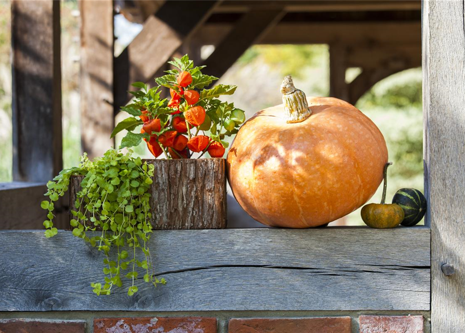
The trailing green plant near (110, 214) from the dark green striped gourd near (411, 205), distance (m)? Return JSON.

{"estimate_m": 0.55}

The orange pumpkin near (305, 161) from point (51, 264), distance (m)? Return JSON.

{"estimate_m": 0.50}

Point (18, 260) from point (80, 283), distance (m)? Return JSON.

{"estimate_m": 0.12}

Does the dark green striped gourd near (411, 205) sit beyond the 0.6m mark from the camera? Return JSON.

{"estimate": true}

